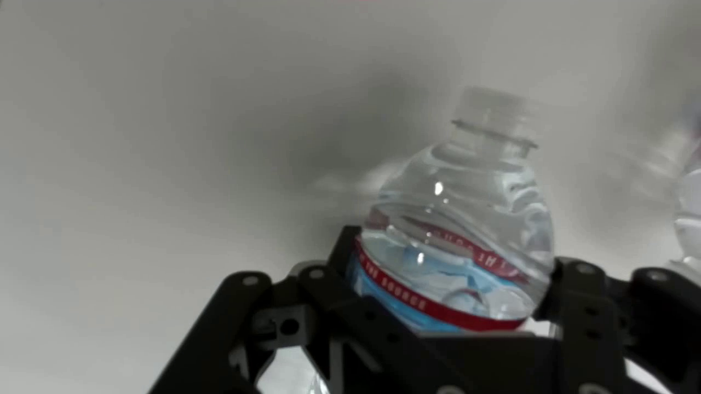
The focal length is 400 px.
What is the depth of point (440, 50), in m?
0.16
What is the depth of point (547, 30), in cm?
15.9
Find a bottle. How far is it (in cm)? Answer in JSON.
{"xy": [451, 261], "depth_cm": 13.3}
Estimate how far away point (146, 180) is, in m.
0.17
